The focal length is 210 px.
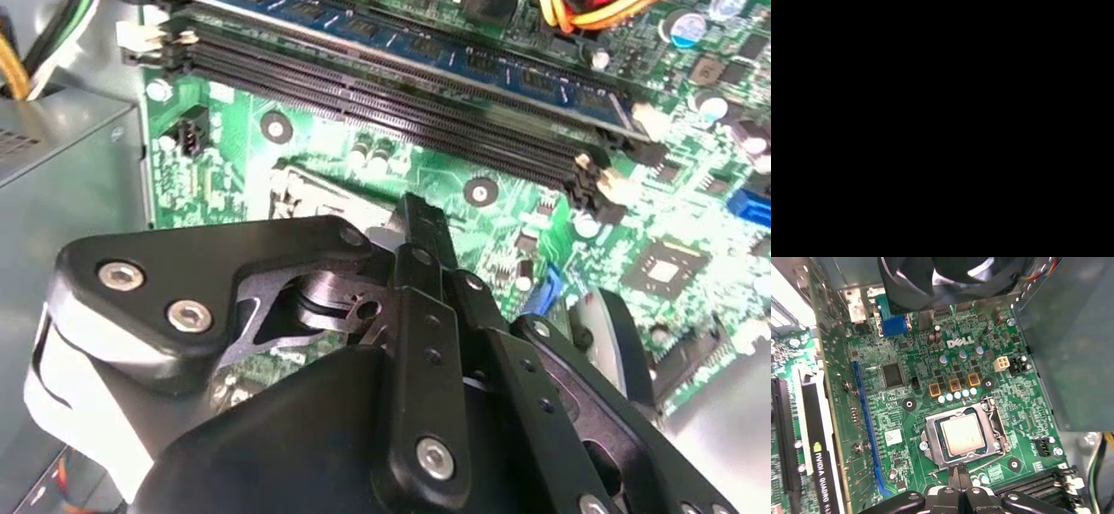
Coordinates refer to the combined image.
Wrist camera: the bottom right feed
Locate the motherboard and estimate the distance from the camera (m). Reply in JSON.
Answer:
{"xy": [905, 364], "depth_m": 0.195}

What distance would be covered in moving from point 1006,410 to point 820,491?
0.507ft

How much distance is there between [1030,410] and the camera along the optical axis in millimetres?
200

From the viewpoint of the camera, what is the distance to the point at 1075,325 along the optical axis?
159 millimetres

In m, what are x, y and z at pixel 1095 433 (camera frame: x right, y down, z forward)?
(0.151, 0.045, 0.207)

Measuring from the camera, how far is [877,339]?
19.7 centimetres

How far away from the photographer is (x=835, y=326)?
152mm

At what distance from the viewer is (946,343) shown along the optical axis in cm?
20.4

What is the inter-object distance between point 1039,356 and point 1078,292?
0.072 m

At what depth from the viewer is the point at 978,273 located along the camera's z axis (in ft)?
0.489

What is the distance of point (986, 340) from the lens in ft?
0.690

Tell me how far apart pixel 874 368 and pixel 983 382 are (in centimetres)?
10.1

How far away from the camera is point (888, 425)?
182 mm

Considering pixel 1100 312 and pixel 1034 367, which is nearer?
pixel 1100 312

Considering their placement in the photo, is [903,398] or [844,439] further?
[903,398]

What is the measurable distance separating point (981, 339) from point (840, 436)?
0.499ft

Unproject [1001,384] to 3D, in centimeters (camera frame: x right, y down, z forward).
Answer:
(5.6, -0.3, 20.2)

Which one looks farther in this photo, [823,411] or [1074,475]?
[1074,475]
